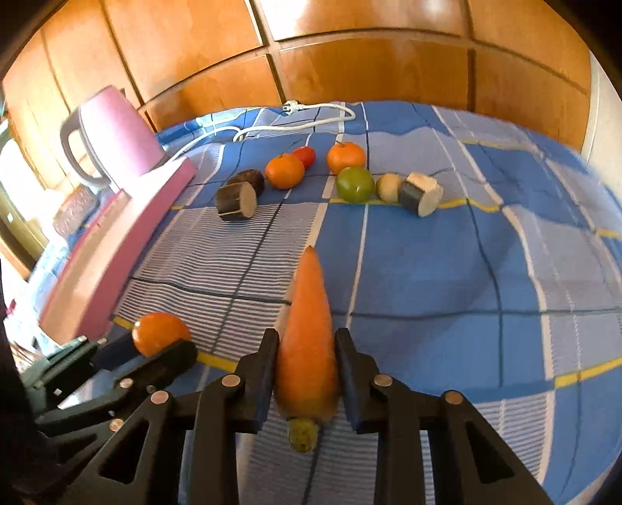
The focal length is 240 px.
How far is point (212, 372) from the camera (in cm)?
12.7
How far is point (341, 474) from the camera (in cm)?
8.2
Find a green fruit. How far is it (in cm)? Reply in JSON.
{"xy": [355, 183], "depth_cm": 18.2}
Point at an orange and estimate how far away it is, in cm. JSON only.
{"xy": [156, 330], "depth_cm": 11.5}
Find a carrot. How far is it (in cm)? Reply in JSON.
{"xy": [305, 376], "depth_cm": 9.0}
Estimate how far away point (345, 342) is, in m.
0.10
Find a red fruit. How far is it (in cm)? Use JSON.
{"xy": [305, 153], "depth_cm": 24.0}
